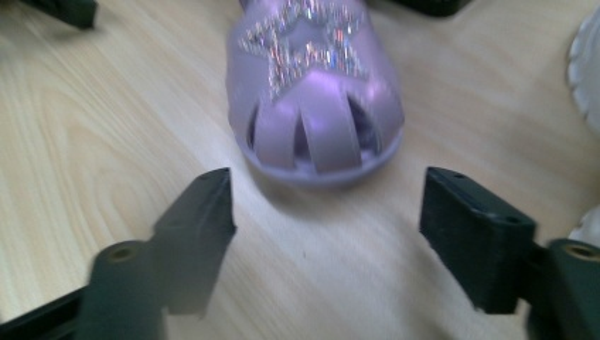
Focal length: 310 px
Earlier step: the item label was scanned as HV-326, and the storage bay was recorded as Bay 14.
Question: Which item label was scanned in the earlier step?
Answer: HV-326

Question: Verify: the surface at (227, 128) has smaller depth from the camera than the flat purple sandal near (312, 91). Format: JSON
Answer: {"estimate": false}

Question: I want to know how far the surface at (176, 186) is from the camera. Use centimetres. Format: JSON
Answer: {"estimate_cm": 13.6}

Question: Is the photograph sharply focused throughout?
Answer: No, the image is soft and somewhat blurry.

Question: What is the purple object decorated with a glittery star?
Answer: It appears to be a purple shoe or sandal with cut-out slots at its rounded end.

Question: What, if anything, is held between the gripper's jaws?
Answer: Nothing; the jaws are open.

